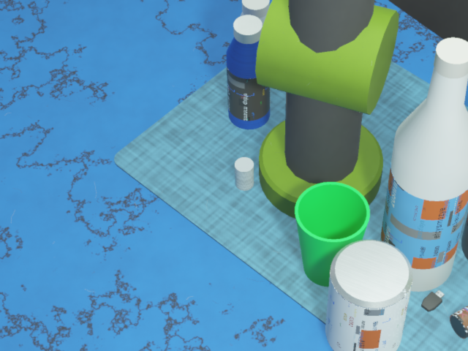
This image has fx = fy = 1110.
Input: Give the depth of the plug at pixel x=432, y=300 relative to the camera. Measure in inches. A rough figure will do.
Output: 43
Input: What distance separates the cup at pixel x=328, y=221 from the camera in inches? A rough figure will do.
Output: 44
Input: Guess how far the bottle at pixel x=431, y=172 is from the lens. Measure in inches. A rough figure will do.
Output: 38
